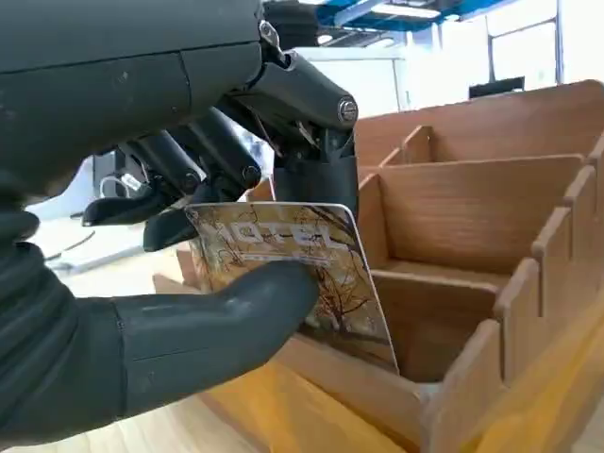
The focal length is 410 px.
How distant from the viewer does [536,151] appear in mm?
182

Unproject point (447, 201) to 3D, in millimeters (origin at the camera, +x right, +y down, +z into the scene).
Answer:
(66, -11, 181)

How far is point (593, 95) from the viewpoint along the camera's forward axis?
15.8cm

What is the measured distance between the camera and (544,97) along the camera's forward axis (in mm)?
174

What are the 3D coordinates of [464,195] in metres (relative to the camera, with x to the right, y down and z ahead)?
(0.072, -0.013, 0.174)

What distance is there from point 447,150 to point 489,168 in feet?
0.19

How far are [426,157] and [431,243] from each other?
56 mm

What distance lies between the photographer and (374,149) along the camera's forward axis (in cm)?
28.0

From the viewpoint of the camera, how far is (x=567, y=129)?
0.17 metres

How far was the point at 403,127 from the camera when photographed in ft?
0.83

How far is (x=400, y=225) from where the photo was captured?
0.671 feet

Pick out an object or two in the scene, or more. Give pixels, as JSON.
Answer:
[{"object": "wooden card box", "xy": [507, 284]}, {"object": "printed card", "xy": [348, 292]}]

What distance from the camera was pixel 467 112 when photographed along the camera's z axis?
0.672 feet
